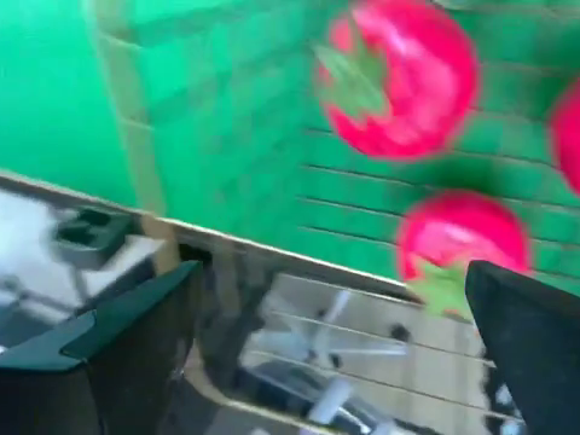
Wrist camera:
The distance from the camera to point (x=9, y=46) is 27.9 cm.
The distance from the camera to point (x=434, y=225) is 20.8 cm.
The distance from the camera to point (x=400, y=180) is 25.5 cm.
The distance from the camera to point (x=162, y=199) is 33.1 cm.
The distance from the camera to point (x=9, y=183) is 36.7 cm.
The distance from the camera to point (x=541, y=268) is 25.7 cm.
